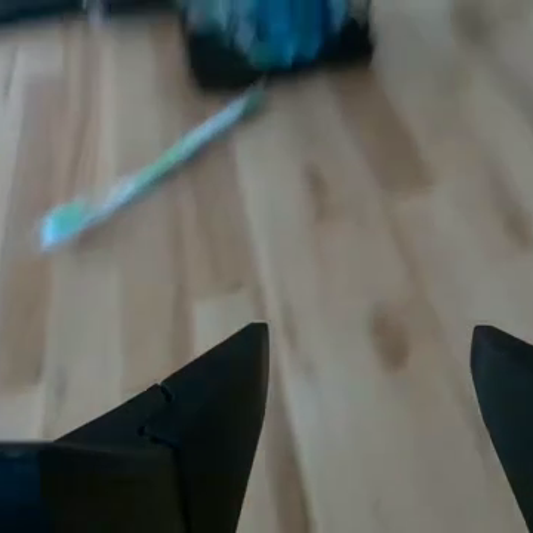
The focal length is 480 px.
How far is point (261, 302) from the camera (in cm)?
29.0
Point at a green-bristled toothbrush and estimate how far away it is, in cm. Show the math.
Location: (82, 213)
Edges: (41, 237), (258, 104)
Size in pixels = sqrt((258 - 41)**2 + (237 - 104)**2) = 255 px
Actual size ~ 18.7 cm
Depth = focal length * actual size / size in pixels = 480 * 18.7 / 255 = 35.2 cm
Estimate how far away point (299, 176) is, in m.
0.34
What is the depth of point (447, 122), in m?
0.36
